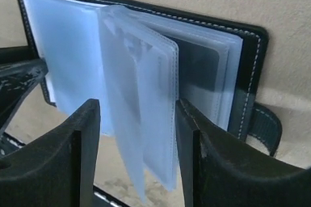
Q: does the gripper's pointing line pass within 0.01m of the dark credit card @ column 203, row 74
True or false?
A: False.
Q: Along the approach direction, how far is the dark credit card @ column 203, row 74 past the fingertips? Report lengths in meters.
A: About 0.015m.
